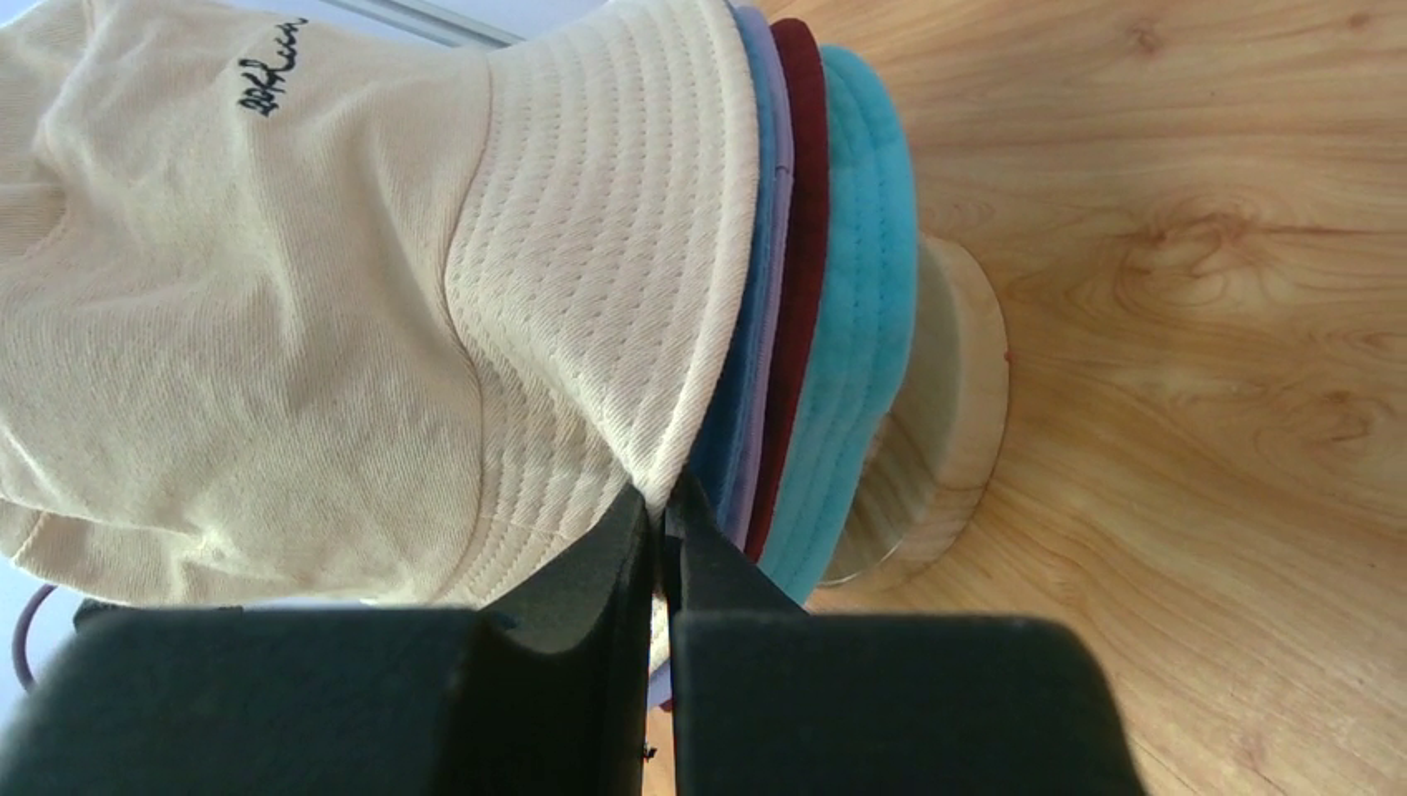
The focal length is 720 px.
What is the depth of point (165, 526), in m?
0.154
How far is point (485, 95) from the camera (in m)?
0.162
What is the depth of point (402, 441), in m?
0.149
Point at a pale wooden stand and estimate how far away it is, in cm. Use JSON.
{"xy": [934, 446], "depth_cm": 23.5}
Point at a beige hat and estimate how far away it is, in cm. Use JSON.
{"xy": [374, 252], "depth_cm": 15.1}
